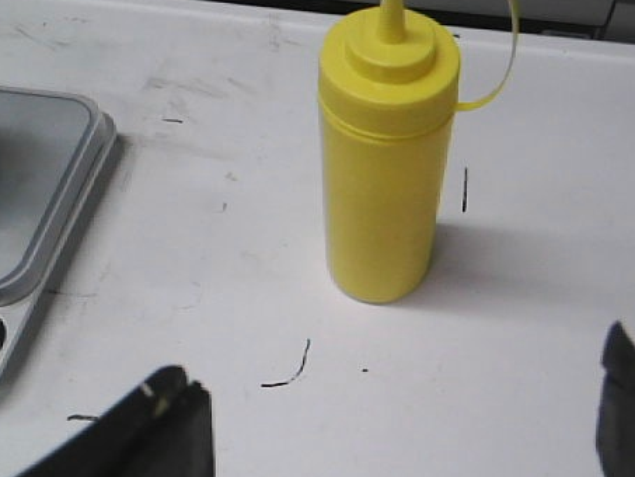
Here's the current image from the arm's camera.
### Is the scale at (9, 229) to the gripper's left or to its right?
left

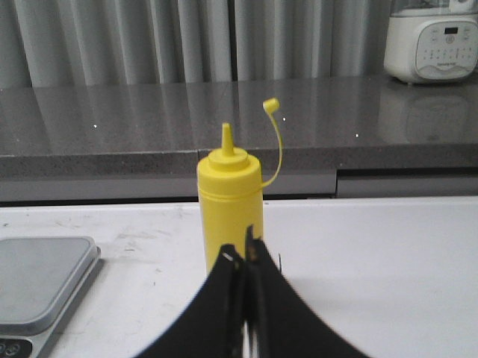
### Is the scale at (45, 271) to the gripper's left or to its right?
left

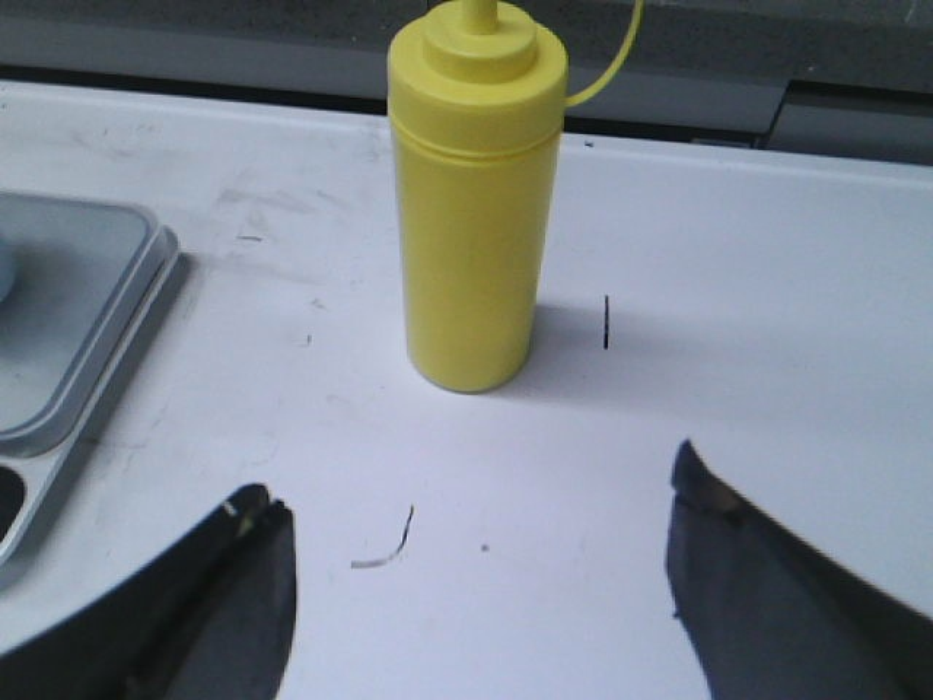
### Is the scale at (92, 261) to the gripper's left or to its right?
left

